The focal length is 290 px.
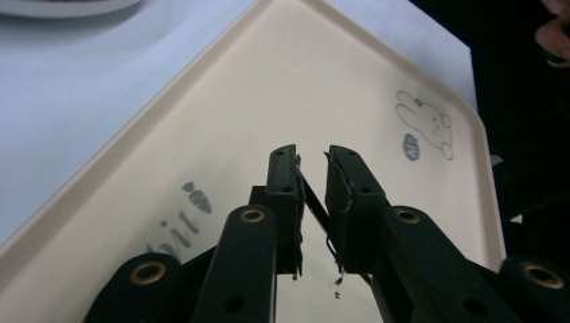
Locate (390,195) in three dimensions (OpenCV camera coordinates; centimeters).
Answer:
(7.9, 2.5, 21.8)

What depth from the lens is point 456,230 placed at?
231 mm

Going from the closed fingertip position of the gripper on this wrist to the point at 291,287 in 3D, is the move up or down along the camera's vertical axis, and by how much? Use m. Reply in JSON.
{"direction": "down", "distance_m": 0.058}

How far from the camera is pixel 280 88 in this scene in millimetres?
224

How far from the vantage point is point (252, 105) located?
0.202 meters

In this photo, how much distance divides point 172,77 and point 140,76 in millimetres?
19

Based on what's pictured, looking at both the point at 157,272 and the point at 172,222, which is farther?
the point at 172,222

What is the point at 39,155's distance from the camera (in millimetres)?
134

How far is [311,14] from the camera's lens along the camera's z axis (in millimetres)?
300

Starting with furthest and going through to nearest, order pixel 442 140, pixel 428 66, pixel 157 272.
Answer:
pixel 428 66, pixel 442 140, pixel 157 272

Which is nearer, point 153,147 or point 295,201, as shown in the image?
point 295,201

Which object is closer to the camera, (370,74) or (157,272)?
(157,272)

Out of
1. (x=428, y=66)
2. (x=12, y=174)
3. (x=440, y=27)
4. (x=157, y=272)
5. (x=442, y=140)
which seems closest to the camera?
(x=157, y=272)

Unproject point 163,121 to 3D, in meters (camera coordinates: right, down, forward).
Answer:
(-0.069, -0.023, 0.166)

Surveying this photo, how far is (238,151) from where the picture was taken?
0.179 m

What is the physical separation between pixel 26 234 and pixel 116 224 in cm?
3.1

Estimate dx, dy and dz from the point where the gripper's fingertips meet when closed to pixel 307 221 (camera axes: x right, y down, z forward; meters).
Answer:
(0.004, 0.028, 0.062)

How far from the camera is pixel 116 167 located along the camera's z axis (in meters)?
0.142

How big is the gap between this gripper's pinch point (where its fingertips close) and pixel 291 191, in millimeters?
35

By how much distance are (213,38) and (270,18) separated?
0.226ft

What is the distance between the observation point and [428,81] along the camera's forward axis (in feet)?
1.062

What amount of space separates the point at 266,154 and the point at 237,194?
3.6 centimetres

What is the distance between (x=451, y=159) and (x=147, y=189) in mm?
264

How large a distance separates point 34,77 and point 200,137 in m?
0.089

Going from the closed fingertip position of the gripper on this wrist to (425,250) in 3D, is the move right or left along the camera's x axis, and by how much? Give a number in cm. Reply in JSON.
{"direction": "right", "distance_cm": 1.9}

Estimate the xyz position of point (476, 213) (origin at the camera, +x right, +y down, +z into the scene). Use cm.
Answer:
(16.7, 4.5, 25.3)

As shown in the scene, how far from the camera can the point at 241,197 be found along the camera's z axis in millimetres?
165
